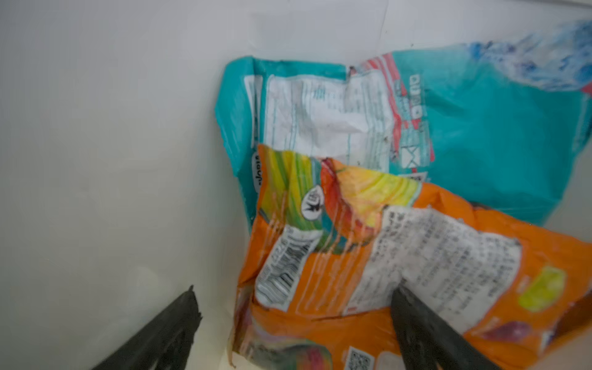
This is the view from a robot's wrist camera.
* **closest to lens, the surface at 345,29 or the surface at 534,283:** the surface at 534,283
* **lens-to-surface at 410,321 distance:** 3.0 inches
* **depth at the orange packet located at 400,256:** 2.9 inches
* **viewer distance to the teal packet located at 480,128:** 3.3 inches
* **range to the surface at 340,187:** 2.8 inches
